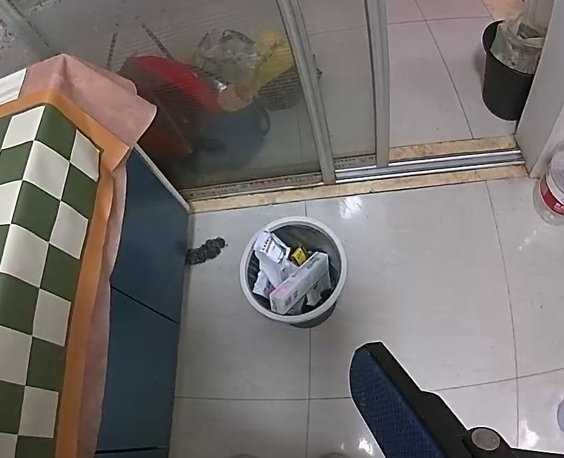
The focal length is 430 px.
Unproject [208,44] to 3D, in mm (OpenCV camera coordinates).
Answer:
(-140, -390, 857)

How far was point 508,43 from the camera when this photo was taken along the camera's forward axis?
1.157 m

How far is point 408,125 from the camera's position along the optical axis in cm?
141.2

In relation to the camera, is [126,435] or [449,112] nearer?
[126,435]

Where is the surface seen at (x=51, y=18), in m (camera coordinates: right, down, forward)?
(-0.450, -0.441, 0.730)

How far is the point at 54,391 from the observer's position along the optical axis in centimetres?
55.9

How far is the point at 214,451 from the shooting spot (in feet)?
3.584

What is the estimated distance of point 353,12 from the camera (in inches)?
32.73

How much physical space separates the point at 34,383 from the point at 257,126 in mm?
840

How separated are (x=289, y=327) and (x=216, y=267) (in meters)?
0.301

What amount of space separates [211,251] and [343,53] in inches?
28.30

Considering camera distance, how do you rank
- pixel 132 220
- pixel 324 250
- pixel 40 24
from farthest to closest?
pixel 324 250 > pixel 132 220 > pixel 40 24

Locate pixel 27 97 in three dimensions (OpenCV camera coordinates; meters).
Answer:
(-0.441, -0.240, 0.655)

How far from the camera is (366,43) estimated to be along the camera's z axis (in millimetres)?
913

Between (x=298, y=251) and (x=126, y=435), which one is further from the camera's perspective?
(x=298, y=251)

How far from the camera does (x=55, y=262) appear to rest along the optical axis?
0.606 metres

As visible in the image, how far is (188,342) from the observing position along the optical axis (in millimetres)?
1245

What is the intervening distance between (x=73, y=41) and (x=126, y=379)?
29.26 inches

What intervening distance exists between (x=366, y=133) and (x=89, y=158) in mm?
792

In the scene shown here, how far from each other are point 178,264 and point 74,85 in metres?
0.617

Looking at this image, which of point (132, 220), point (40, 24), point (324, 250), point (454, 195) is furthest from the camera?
point (454, 195)

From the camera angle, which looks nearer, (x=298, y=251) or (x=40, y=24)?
(x=40, y=24)

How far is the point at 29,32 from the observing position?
29.36 inches
